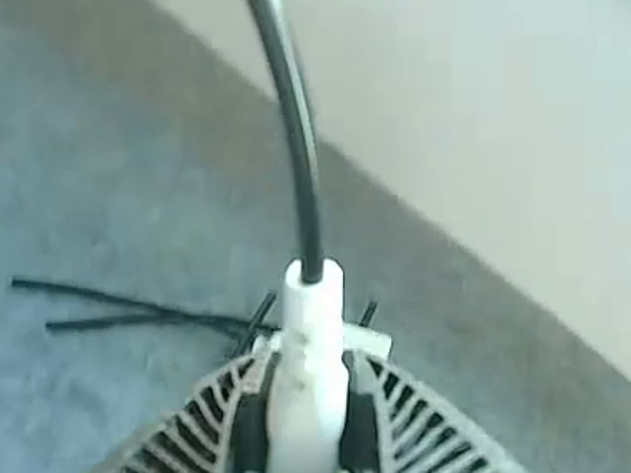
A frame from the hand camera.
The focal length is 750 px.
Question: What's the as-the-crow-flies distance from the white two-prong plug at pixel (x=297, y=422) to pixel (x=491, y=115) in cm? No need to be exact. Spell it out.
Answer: forty-two centimetres

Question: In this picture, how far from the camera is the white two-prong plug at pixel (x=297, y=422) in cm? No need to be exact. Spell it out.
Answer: eleven centimetres

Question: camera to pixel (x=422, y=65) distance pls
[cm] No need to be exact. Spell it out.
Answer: fifty-one centimetres

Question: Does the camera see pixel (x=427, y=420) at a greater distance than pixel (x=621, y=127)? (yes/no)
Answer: no

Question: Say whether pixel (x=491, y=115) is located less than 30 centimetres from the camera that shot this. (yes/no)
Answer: no

